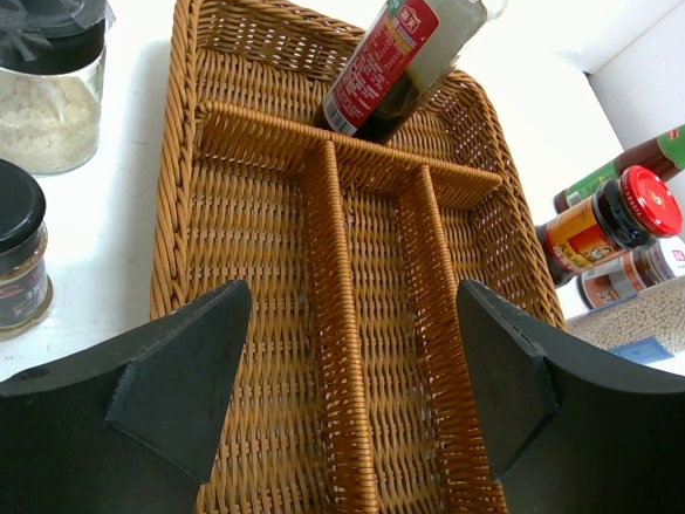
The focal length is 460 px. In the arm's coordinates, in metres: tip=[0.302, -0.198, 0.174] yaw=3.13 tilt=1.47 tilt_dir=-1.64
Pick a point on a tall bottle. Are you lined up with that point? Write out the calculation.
Tall bottle: pixel (404, 46)
Spot straight below the gripper: (222, 395)
Error right in the picture ≈ 0.046 m
Error up in the picture ≈ 0.194 m
Picture right, in the arm's axes = (cos(yaw), sin(yaw)) = (cos(3.13), sin(3.13)) = (-1.000, 0.012)
Picture up, in the arm's axes = (-sin(yaw), cos(yaw)) = (-0.012, -1.000)
Move = error right × picture right + error up × picture up = 0.046 × (-1.000, 0.012) + 0.194 × (-0.012, -1.000) = (-0.048, -0.193) m
Goal = tip + move = (0.302, -0.198) + (-0.048, -0.193) = (0.254, -0.391) m
Length of the move = √((-0.048)² + (-0.193)²) = 0.199 m
Lined up (within 0.02 m)? 0.199 ≥ 0.02, so no
